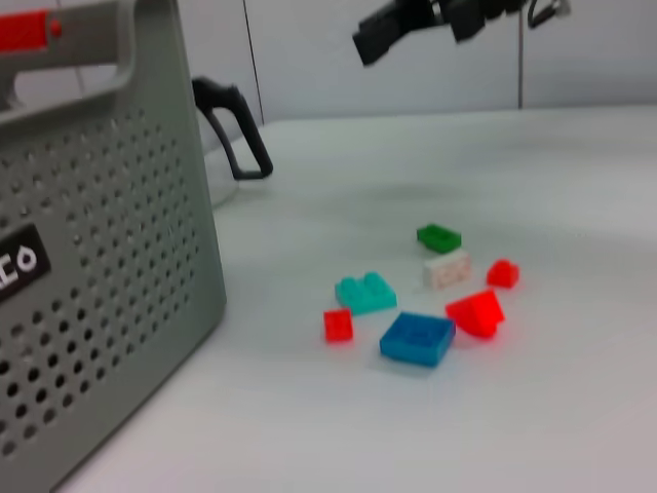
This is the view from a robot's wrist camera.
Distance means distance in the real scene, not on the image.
Between the point at 647,381 and the point at 401,442, the distance is 0.119 metres.
Between the point at 66,470 and the point at 16,177, the distance is 0.126 metres.
Between the point at 303,52 and the point at 647,381, the more distant from the lens is the point at 303,52.
In this image, the depth of the point at 21,379 is roughly 0.244 metres.
When the point at 16,177 and the point at 401,442 are compared by camera distance, the farther is the point at 401,442.
